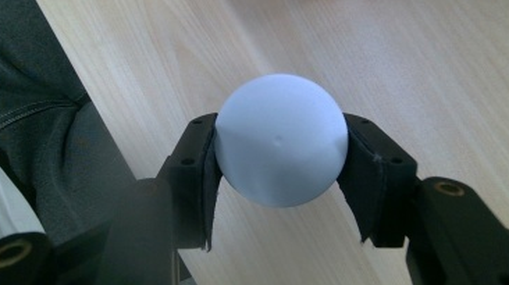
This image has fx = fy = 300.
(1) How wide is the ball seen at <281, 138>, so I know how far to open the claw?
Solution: around 0.040 m
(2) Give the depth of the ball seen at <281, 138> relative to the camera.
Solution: around 0.087 m
